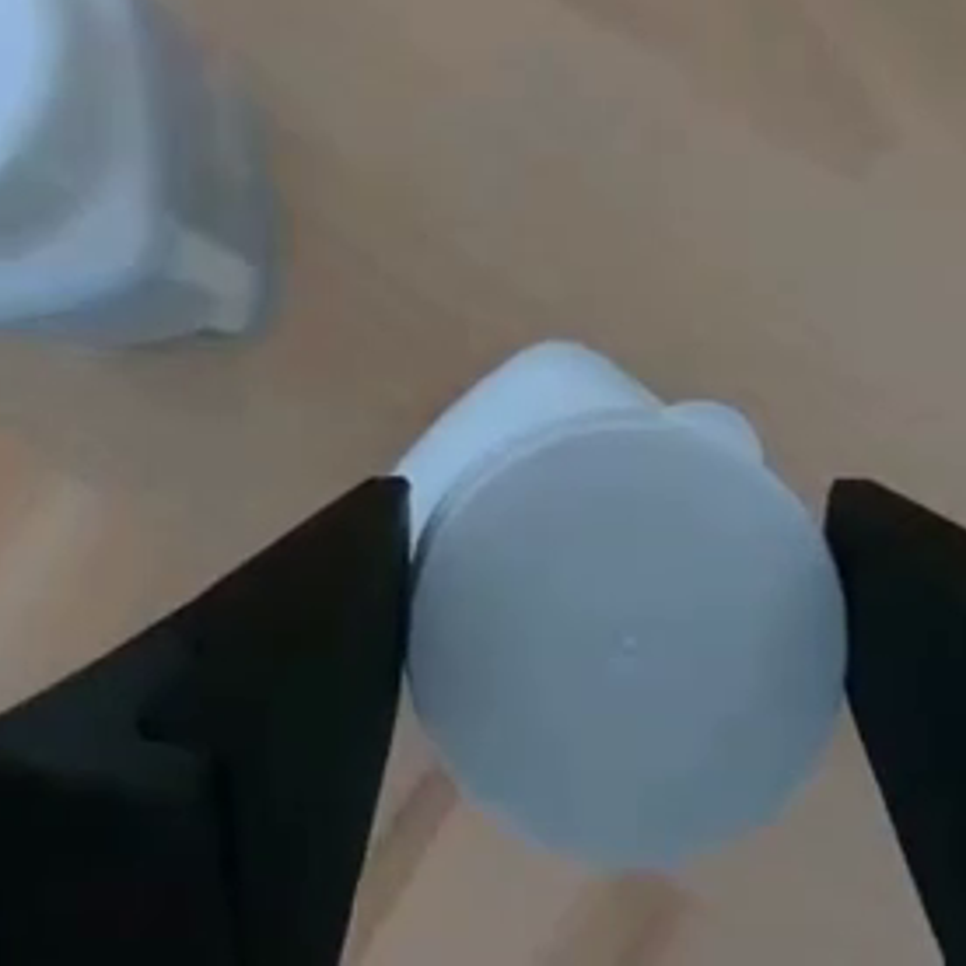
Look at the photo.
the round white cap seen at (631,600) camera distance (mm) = 98
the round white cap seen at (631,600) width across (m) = 0.038
